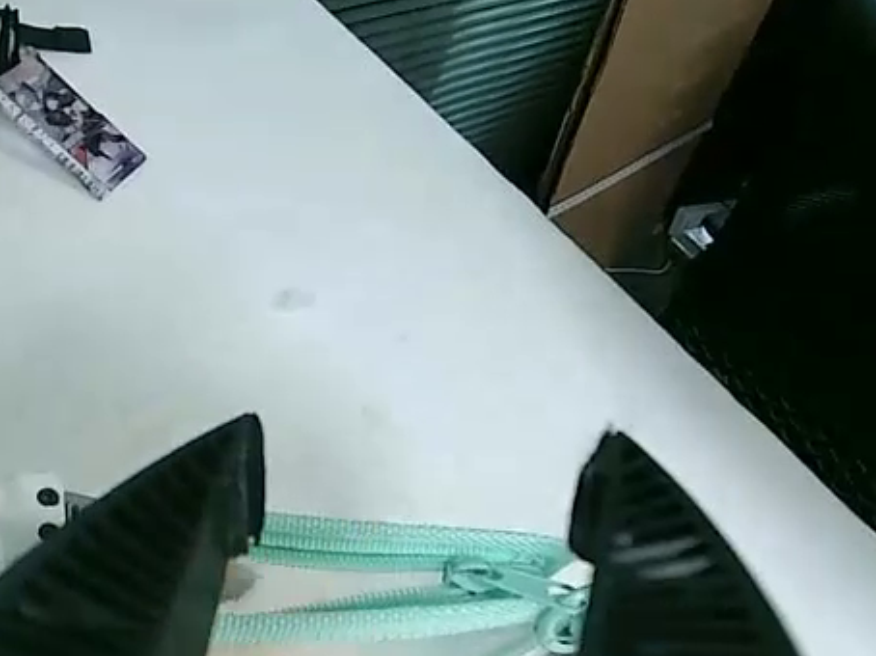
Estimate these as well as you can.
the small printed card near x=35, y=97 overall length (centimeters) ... 9.6
